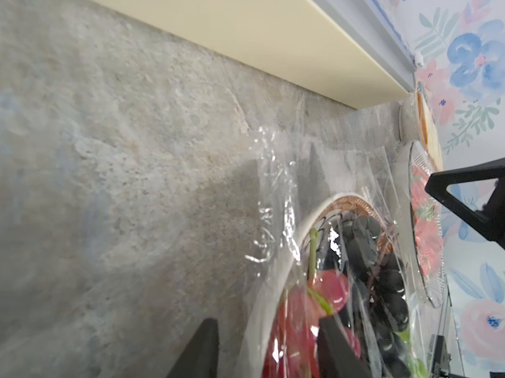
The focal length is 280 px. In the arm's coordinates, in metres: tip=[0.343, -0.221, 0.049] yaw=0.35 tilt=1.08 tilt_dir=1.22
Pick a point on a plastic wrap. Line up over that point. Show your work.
Plastic wrap: pixel (328, 262)
Where the gripper would land: (269, 327)
Offset right in the image ≈ 0.044 m
Offset up in the image ≈ 0.019 m
Image right, in the arm's axes = (cos(yaw), sin(yaw)) = (cos(0.35), sin(0.35)) = (0.939, 0.343)
Image up, in the arm's axes = (-sin(yaw), cos(yaw)) = (-0.343, 0.939)
Move = offset right × image right + offset up × image up = 0.044 × (0.939, 0.343) + 0.019 × (-0.343, 0.939) = (0.035, 0.033) m
New position = tip + move = (0.343, -0.221) + (0.035, 0.033) = (0.378, -0.188) m
Distance to move = √(0.035² + 0.033²) = 0.048 m
Lined up before the move (within 0.02 m)? 0.048 ≥ 0.02, so no
